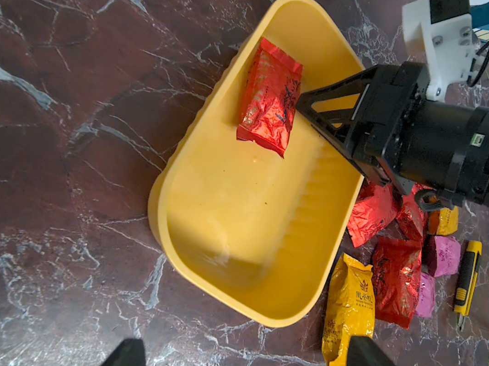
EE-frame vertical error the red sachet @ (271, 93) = up 25 mm
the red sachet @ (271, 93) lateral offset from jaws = right 25 mm
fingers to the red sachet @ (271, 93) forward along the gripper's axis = 217 mm
